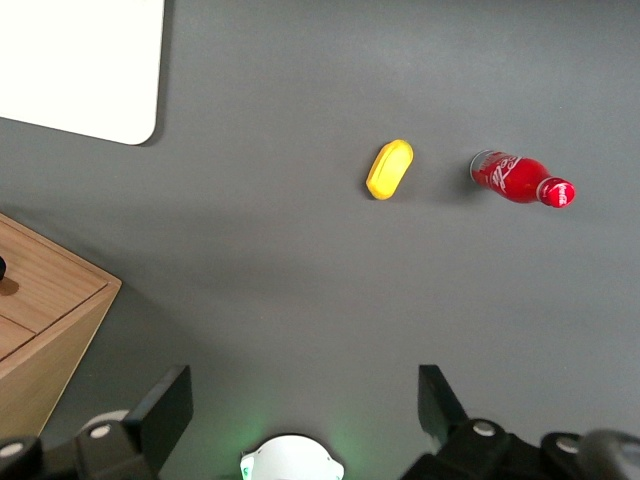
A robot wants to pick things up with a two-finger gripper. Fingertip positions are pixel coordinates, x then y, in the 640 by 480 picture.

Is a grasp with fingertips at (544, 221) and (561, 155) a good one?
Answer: Yes

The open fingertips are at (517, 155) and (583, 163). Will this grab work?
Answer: No

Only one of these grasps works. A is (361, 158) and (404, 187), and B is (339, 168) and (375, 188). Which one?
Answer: A

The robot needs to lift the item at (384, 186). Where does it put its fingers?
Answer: [[368, 156], [404, 177]]

